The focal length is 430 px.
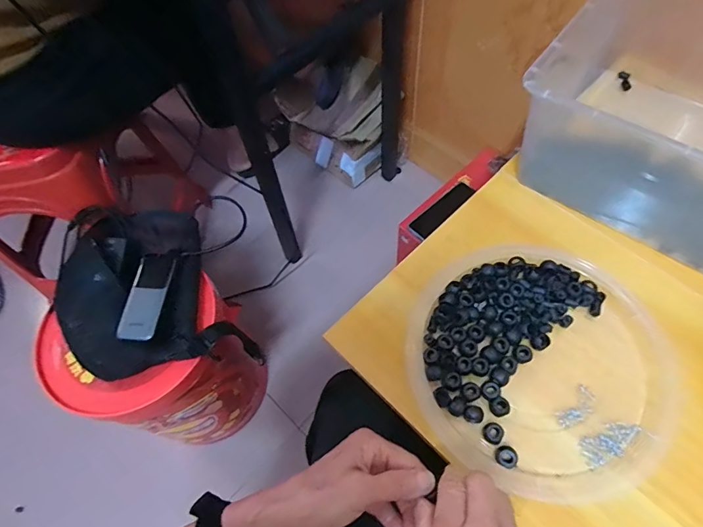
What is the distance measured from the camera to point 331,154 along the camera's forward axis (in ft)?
3.811

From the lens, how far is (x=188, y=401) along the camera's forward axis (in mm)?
634

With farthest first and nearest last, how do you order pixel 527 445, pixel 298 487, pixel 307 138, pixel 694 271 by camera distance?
pixel 307 138, pixel 694 271, pixel 527 445, pixel 298 487

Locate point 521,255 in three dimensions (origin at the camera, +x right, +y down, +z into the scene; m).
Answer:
(0.180, -0.009, 0.454)

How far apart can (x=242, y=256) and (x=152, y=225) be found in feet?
1.371

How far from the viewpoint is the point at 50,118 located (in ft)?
2.274

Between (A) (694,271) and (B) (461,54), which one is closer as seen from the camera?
(A) (694,271)

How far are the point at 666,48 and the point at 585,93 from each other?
0.337ft

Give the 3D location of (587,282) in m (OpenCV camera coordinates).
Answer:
(0.239, 0.020, 0.436)

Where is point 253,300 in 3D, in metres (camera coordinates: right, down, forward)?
(-0.230, 0.087, 1.010)

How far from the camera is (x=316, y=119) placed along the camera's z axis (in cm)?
106.5

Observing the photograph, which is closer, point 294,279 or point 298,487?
point 298,487

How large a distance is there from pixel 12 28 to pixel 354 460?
574mm

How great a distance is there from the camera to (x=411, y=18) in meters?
0.833

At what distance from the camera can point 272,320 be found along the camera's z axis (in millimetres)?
1018

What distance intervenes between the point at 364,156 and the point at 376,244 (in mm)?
223

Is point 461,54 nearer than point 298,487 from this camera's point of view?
No

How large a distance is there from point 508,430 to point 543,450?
33 mm

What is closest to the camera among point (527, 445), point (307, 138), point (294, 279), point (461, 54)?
point (527, 445)

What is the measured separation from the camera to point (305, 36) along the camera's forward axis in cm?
83.4

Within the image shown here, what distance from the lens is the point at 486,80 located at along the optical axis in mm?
897

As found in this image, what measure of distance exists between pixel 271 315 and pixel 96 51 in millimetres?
614

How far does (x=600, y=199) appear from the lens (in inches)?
22.75
